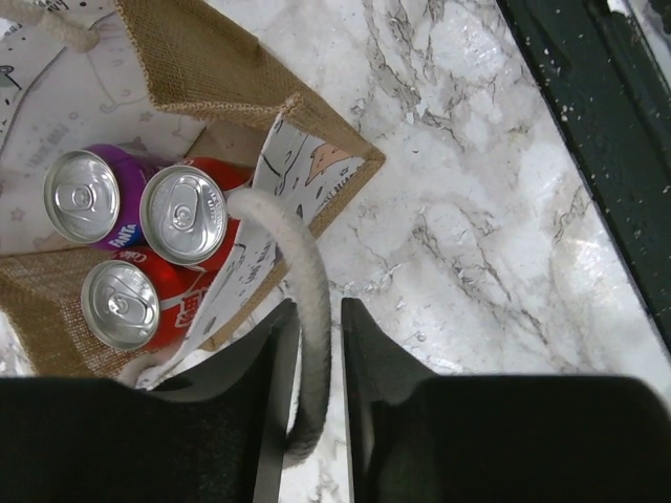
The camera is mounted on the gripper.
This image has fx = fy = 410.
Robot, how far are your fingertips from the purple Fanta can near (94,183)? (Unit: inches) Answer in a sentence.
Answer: The gap from the gripper tips to the purple Fanta can near (94,183) is around 6.6 inches.
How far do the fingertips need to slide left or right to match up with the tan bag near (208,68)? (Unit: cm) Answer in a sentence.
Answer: Compared with the fingertips, the tan bag near (208,68) sits off to the side by 5.9 centimetres left.
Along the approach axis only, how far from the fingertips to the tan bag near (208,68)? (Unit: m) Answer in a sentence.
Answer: Projected onto the approach axis, the distance from the fingertips to the tan bag near (208,68) comes to 0.127 metres.
